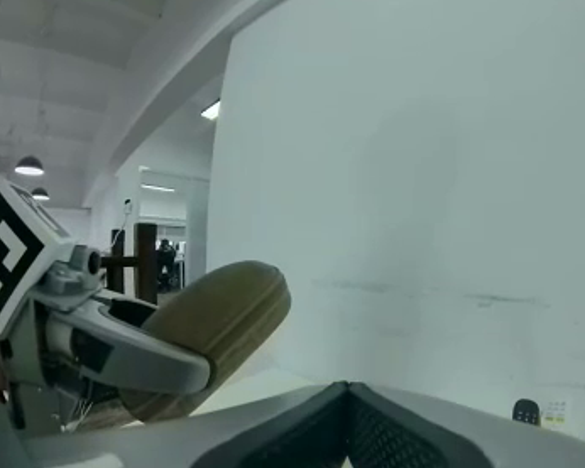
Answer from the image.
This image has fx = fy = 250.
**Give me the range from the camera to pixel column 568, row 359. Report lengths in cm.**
Around 22.8 centimetres.

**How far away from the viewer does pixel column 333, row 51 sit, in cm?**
Depth: 63.1 centimetres.

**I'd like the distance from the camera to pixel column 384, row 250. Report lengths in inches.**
Estimated at 19.3 inches.

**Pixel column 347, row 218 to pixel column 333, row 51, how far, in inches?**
I get 18.7 inches.

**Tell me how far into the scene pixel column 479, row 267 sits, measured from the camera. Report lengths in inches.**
The depth is 14.1 inches.

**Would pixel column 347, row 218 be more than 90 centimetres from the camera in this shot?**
No.

